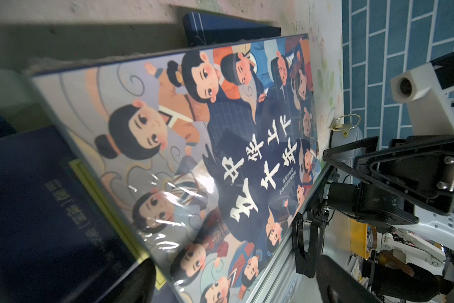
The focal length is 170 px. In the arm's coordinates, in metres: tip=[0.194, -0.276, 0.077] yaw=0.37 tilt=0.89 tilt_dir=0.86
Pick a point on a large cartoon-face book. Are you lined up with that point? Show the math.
Large cartoon-face book: at (190, 129)
Going straight down, the gripper lands at: (207, 248)
Gap right in the image ≈ -0.012 m
Gap up in the image ≈ 0.069 m
Image right, in the arm's axes = (cos(yaw), sin(yaw)) = (cos(0.37), sin(0.37)) = (0.932, 0.362)
Image up, in the arm's axes = (-sin(yaw), cos(yaw)) = (-0.362, 0.932)
Move = gap right × image right + gap up × image up = -0.012 × (0.932, 0.362) + 0.069 × (-0.362, 0.932) = (-0.036, 0.060) m
New position = tip + move = (0.194, -0.276) + (-0.036, 0.060) = (0.158, -0.216) m
Length of the move = √((-0.036)² + 0.060²) = 0.070 m
Lined up (within 0.02 m)? 0.070 ≥ 0.02, so no
